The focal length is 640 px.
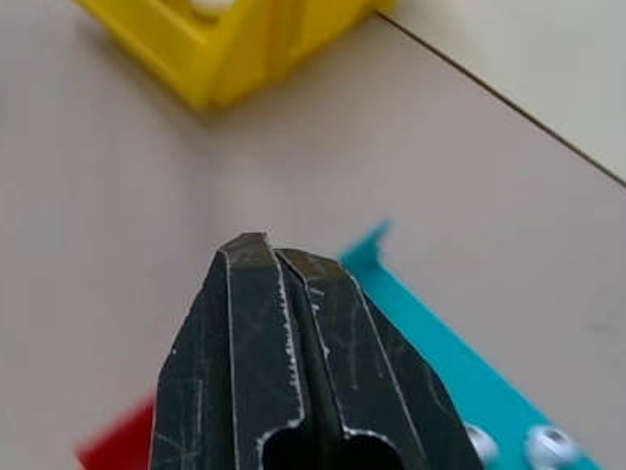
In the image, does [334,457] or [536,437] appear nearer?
[334,457]

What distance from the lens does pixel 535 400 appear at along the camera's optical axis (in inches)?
9.60

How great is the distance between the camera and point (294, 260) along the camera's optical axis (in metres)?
0.08

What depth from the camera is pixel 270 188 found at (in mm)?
286

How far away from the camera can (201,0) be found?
1.081 feet

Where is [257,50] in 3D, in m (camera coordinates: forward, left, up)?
(0.277, 0.025, 0.081)

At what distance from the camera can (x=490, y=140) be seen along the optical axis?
12.53 inches

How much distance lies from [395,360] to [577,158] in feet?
0.92

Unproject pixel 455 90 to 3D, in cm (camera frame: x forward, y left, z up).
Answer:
(33.6, -7.2, 7.4)

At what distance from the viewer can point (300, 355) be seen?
66 mm

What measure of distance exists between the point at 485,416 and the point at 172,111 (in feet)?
0.64

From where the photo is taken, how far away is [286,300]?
0.236ft

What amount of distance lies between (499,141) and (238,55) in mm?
135

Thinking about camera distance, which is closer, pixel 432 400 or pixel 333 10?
pixel 432 400

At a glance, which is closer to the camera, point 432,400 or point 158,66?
point 432,400

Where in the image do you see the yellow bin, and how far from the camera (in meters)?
(204, 52), 0.264 meters

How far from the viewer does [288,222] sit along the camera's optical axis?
276mm
